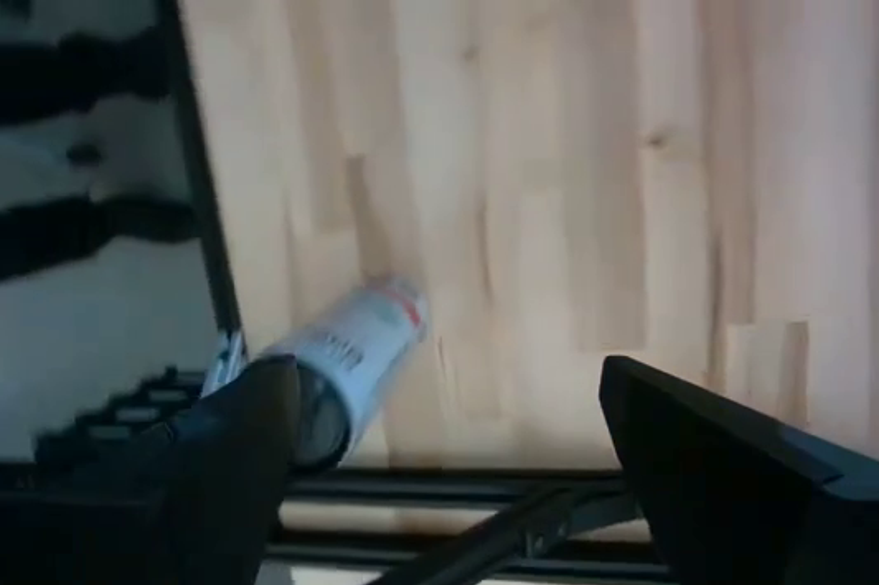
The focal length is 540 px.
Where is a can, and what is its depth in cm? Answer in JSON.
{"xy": [352, 348], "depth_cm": 23.6}
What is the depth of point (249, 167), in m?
0.365
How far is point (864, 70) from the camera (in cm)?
27.2
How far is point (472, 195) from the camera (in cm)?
33.4
